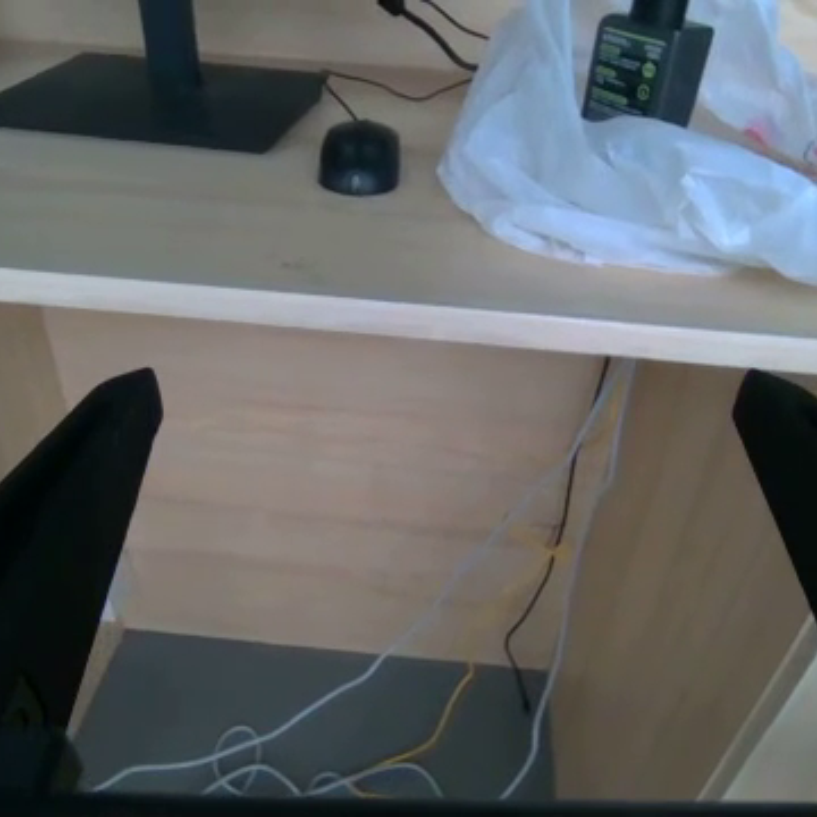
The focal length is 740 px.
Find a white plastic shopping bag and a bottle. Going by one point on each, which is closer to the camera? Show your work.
White plastic shopping bag: pixel (795, 191), depth ≈ 31.8 cm
Bottle: pixel (650, 57), depth ≈ 42.2 cm
Comparison: 31.8 < 42.2
Closer to the camera: white plastic shopping bag
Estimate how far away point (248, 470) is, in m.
1.043
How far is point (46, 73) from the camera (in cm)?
59.5
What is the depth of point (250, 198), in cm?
44.2
